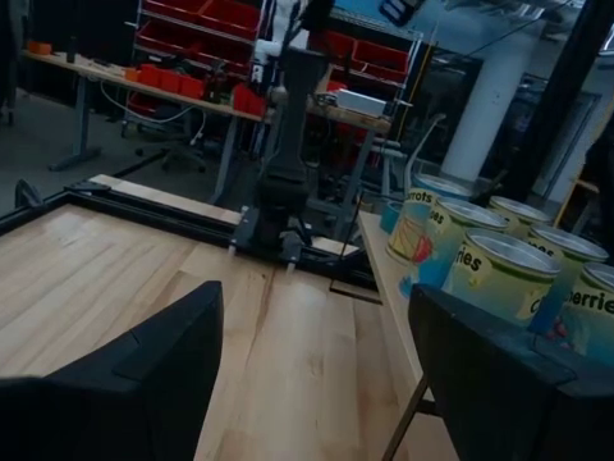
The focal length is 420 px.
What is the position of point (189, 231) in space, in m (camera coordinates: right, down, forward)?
(-0.226, 0.001, 0.788)

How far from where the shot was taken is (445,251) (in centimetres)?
40.6

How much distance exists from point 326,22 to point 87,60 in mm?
3573

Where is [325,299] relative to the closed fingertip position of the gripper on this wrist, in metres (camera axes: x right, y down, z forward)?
(0.026, 0.100, 0.614)

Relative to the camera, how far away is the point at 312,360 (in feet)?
1.806

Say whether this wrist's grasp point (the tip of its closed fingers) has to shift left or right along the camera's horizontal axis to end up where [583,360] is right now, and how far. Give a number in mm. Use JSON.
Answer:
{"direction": "right", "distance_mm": 40}

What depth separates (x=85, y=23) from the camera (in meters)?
3.612

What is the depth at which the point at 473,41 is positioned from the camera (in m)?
4.719

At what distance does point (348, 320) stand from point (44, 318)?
1.416 ft

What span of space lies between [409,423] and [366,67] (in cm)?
415.6

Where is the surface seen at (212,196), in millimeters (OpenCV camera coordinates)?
(-753, -271, 3279)

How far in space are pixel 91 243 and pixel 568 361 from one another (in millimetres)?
706

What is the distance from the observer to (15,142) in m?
3.491

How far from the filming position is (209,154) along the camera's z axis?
423.1 centimetres

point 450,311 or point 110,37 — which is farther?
point 110,37

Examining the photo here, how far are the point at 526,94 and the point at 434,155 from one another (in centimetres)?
118.9

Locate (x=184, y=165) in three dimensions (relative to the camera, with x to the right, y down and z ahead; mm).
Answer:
(-1182, -624, 3951)

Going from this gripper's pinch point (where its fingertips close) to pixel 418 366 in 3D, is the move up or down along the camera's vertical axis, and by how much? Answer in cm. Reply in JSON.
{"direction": "down", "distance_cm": 8.9}

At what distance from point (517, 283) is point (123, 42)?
4311 mm

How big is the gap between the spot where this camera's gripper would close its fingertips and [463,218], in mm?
326

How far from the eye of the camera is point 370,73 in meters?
4.043

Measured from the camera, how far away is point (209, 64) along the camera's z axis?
12.380 feet

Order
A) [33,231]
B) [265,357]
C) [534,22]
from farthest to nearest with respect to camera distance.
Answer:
[534,22], [33,231], [265,357]

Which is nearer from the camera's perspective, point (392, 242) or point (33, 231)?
point (392, 242)

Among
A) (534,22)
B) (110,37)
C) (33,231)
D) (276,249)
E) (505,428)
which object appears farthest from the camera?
(534,22)

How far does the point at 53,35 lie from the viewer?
356.1cm

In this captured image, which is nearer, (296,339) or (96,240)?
(296,339)
